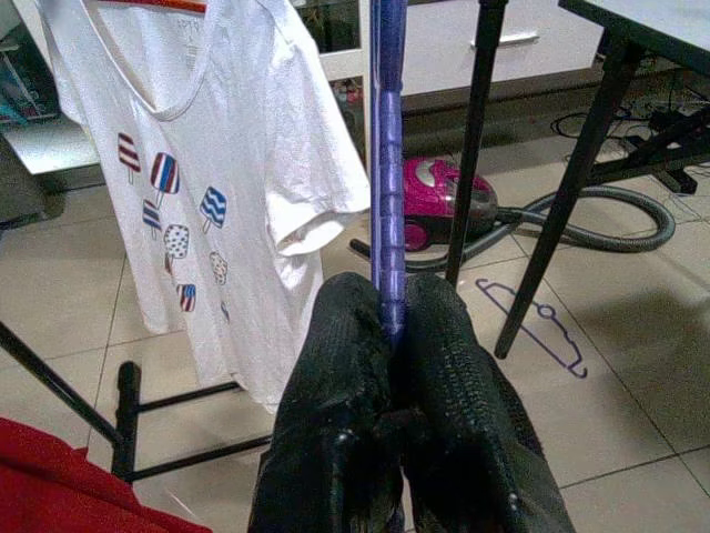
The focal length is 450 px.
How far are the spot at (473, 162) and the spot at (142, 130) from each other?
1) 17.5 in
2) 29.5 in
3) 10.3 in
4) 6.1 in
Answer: 1
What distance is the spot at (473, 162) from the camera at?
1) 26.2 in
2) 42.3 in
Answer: 1
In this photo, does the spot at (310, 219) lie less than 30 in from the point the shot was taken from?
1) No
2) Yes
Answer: 2
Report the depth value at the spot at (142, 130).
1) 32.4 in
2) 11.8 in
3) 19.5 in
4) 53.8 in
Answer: 3
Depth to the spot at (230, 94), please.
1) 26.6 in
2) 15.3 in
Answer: 2
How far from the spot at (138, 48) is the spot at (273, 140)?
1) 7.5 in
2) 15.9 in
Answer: 1
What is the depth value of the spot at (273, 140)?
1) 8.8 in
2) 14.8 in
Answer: 2
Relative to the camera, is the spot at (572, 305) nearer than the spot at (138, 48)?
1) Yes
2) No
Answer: 2
